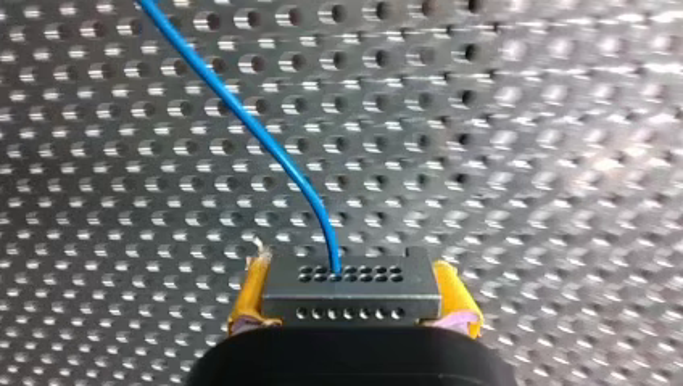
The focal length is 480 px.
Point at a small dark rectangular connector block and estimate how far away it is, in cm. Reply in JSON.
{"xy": [382, 291], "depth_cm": 10.7}
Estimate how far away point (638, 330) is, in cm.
25.1
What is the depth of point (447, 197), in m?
0.24
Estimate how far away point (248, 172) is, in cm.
25.4
